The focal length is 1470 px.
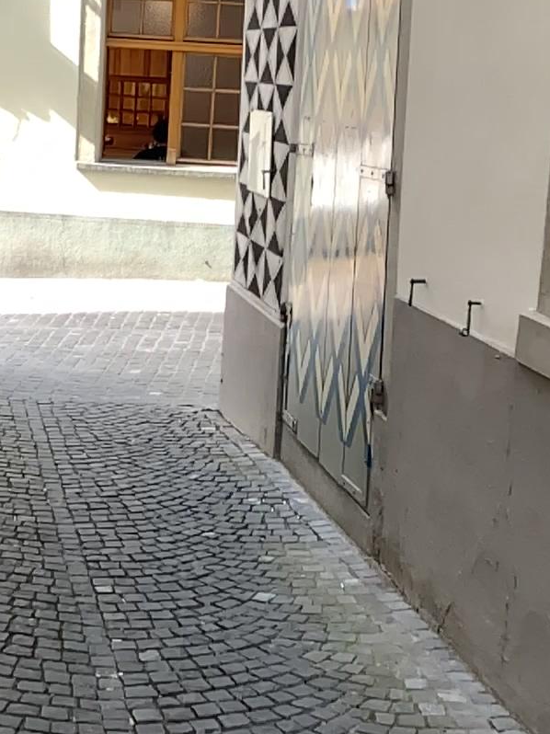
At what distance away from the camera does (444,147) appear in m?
4.52

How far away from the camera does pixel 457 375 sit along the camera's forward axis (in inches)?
176

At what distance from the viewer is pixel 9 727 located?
3.73 meters

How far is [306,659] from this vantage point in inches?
173

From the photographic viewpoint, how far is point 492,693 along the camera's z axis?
4164 mm
